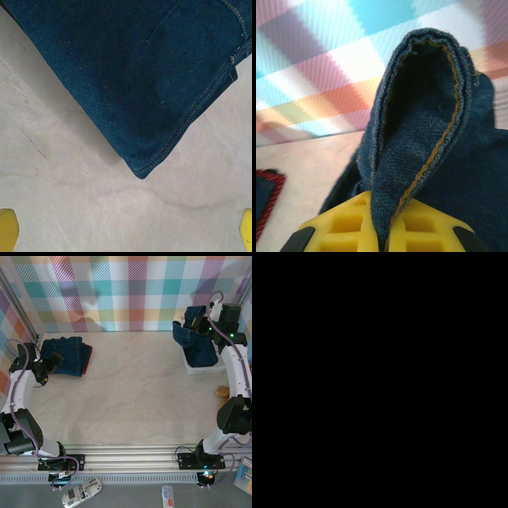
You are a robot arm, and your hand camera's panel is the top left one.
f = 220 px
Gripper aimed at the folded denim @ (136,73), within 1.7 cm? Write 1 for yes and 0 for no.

0

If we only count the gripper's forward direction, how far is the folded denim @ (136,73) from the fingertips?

5.3 in or so.

